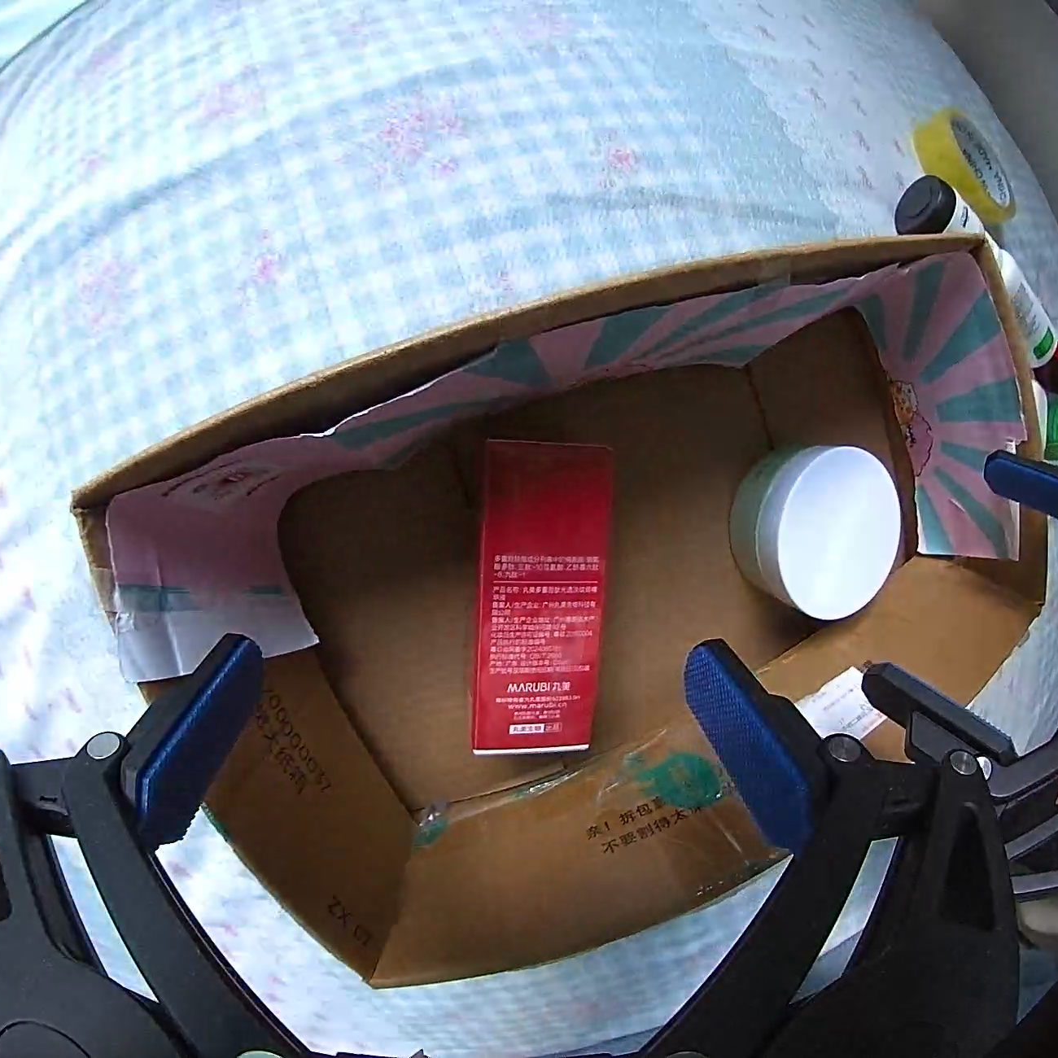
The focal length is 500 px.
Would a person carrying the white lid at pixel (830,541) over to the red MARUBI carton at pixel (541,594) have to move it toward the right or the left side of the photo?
Left
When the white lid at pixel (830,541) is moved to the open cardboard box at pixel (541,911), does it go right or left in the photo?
Left
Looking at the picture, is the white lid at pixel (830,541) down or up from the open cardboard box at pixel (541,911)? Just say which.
Up
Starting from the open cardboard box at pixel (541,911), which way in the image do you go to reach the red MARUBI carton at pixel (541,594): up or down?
Up
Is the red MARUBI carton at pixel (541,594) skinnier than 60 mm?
Yes
